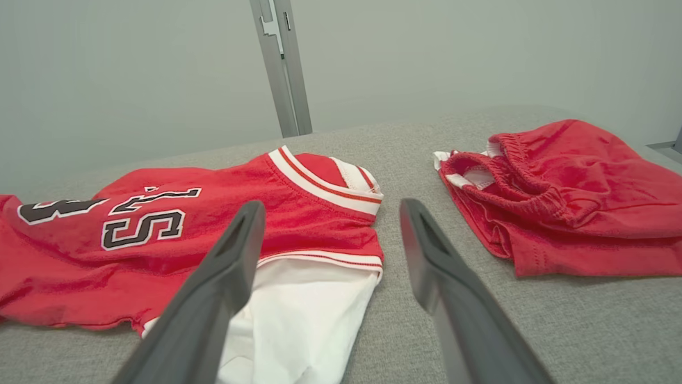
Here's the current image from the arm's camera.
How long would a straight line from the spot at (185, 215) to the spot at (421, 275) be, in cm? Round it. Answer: About 22 centimetres
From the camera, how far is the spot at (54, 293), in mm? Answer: About 236 millimetres
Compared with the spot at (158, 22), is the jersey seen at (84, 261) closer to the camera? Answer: Yes
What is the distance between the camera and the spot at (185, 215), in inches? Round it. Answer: About 10 inches
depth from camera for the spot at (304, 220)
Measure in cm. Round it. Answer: About 26 centimetres
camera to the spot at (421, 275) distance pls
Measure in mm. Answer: About 89 millimetres
